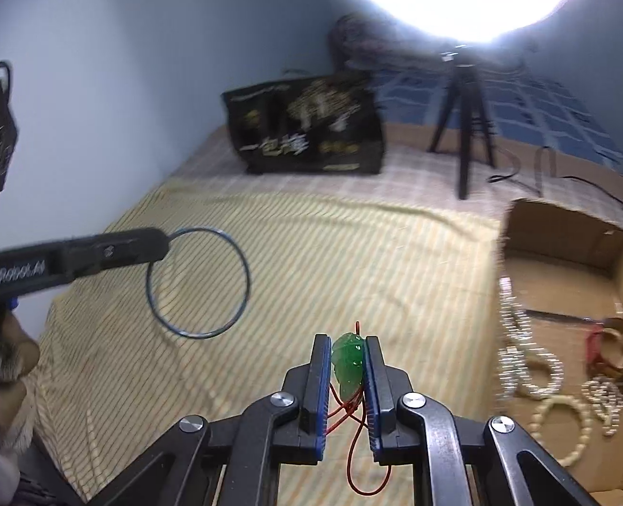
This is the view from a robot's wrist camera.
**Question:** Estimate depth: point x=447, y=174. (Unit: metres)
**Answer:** 0.383 metres.

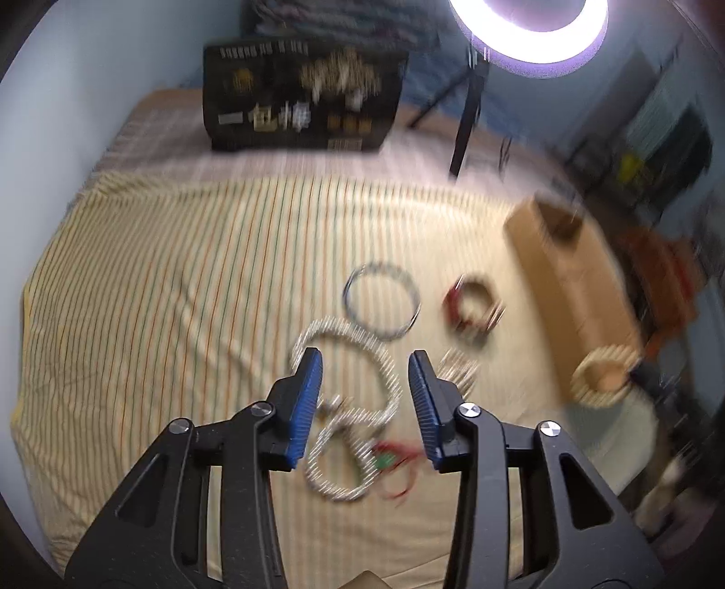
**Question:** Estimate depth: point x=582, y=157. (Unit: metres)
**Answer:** 1.674 metres.

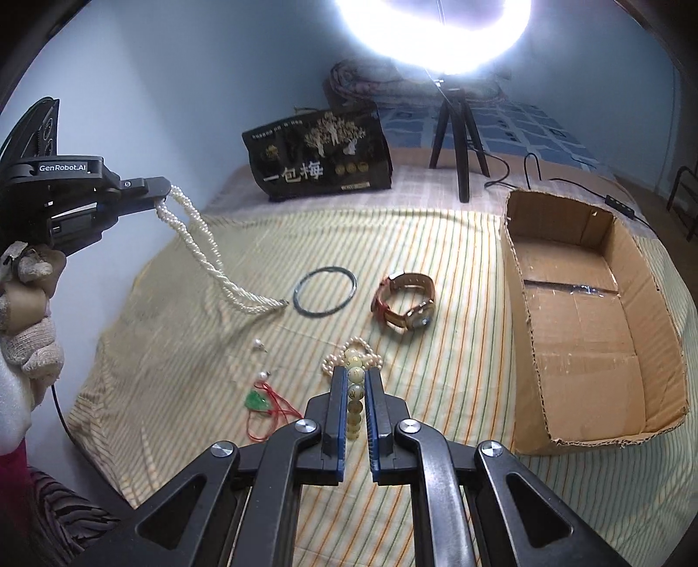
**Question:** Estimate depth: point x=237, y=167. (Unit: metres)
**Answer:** 0.612 metres.

